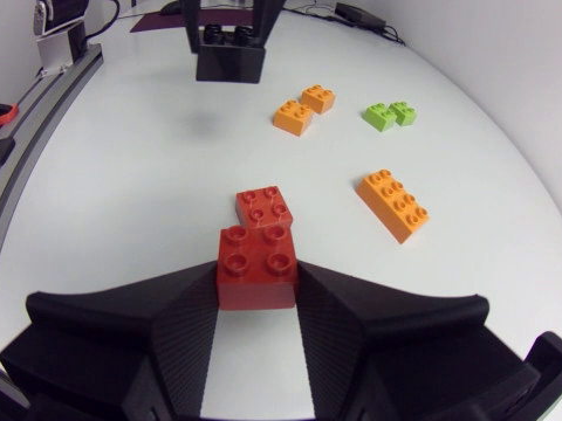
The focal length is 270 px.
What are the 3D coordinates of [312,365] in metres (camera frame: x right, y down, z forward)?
(0.011, 0.049, 0.074)

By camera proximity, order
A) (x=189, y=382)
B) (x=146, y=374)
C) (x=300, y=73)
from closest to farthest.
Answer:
(x=146, y=374) → (x=189, y=382) → (x=300, y=73)

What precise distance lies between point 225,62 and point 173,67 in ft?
1.015

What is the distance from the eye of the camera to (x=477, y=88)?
53.8 centimetres

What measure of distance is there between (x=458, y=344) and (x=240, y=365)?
0.423 feet

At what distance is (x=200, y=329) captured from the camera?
0.075 metres

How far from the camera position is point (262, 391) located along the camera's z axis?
127mm

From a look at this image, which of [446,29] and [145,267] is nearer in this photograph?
[145,267]

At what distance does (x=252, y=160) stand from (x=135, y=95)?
0.627ft

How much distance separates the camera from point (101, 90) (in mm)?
277

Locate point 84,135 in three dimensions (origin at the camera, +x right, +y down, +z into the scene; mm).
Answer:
(-209, -79, 221)

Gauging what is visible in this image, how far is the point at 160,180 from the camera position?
0.204m

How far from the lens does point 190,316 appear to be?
65 millimetres

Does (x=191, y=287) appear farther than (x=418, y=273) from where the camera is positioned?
No

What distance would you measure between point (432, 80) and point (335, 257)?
24.49 inches

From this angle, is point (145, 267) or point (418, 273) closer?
point (145, 267)

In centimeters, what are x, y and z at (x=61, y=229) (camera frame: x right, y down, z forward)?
(-17.0, 1.8, 15.5)

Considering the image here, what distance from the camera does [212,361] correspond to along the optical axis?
132 millimetres

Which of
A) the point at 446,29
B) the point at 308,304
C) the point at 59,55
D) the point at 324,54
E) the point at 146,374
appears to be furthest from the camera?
the point at 446,29

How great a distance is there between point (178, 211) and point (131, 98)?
0.632ft

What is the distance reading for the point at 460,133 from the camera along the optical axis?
0.378 meters

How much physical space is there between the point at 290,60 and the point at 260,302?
0.429 meters

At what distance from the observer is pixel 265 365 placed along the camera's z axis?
13.7cm
